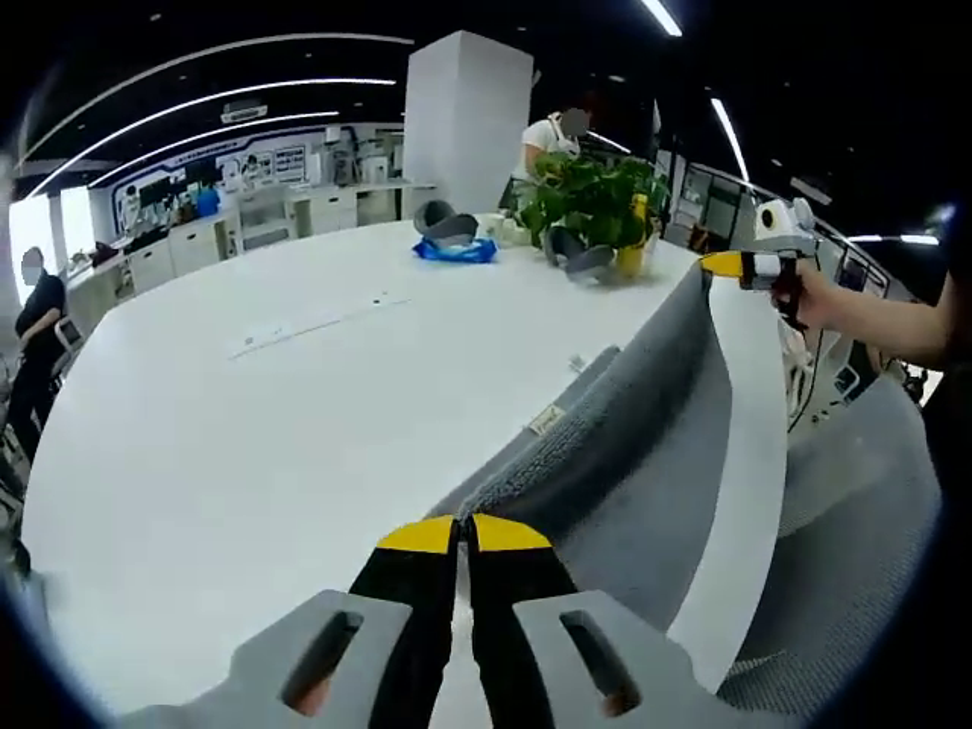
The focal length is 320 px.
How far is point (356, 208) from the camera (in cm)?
230.9
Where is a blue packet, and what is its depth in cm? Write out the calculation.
Position in the image: (480, 251)
Opposite edges: (413, 250), (497, 250)
Size in the image = 497 - 413 = 84 px
Actual size ≈ 17.9 cm
Distance from the camera = focal length × actual size / size in the image = 320 × 17.9 / 84 = 68.2 cm
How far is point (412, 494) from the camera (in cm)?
22.1
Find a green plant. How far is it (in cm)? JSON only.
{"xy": [582, 196], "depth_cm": 60.2}
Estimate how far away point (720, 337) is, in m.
0.49
